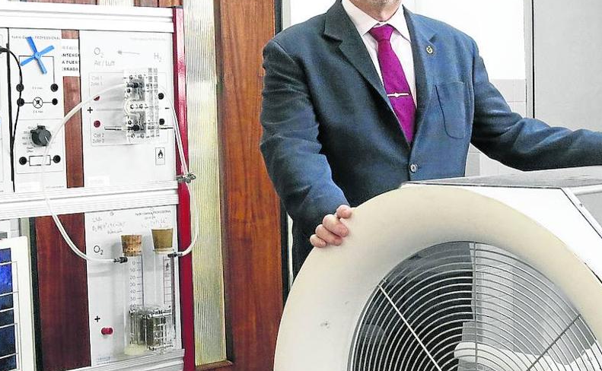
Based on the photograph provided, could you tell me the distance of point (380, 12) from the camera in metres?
1.99

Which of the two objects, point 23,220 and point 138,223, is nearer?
point 138,223

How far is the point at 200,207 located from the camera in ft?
12.2

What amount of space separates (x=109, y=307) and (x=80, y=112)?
0.55 metres

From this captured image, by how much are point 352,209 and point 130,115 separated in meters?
1.50

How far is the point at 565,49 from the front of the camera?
4.82 m

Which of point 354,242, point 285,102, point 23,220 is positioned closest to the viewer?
point 354,242

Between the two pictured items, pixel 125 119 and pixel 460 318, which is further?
pixel 125 119

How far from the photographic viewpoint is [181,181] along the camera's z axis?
8.55 ft

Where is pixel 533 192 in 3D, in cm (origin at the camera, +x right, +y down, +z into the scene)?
(23, 1, 92)

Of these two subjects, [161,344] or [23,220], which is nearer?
[161,344]

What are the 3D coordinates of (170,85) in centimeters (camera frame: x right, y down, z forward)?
(-37, -29, 261)

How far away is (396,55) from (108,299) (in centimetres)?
108

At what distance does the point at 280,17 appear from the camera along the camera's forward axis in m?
3.91

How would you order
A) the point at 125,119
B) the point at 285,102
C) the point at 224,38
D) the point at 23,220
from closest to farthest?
1. the point at 285,102
2. the point at 125,119
3. the point at 23,220
4. the point at 224,38

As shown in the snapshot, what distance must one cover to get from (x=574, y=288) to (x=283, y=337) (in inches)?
17.8

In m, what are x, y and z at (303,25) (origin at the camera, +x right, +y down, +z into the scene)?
(0.00, -0.36, 2.04)

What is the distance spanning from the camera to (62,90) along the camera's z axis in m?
2.42

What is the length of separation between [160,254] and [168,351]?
282 mm

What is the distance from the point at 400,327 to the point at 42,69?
1539 mm

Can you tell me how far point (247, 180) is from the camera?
384 cm

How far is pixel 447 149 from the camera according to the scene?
78.8 inches

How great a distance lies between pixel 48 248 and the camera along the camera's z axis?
329 centimetres
